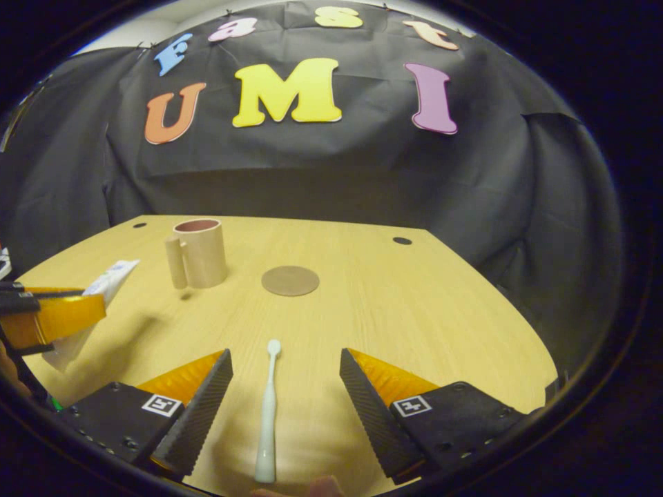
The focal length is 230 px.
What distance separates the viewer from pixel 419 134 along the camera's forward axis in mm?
544

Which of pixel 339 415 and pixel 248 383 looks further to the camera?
pixel 248 383

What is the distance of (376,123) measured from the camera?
0.55 metres

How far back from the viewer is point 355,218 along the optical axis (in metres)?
0.70

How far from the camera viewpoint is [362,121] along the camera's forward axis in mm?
553

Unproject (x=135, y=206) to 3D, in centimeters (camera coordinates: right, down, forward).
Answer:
(-88.8, -24.0, 70.0)

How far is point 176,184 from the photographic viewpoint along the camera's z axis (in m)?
0.66

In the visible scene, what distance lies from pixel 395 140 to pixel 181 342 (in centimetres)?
71.8

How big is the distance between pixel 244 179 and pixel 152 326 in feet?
1.93

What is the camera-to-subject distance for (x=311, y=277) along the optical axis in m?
0.37

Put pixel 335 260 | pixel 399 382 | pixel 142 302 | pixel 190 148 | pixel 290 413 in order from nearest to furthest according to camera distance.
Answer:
pixel 399 382
pixel 290 413
pixel 142 302
pixel 335 260
pixel 190 148

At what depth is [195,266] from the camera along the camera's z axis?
28.2 centimetres

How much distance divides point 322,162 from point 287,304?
0.51 m

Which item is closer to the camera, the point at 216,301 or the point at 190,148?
the point at 216,301

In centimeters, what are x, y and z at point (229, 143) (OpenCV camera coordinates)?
(-32.0, -40.7, 60.2)

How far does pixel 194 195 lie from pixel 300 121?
0.48 metres

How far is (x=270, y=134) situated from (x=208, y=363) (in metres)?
0.70

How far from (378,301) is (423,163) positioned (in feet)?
1.69

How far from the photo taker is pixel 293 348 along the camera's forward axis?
0.711 feet

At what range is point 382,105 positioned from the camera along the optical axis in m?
0.52

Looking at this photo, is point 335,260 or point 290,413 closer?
point 290,413

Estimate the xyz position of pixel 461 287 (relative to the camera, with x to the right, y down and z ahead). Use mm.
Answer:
(255, 80, 366)

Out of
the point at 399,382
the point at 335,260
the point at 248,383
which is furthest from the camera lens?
the point at 335,260
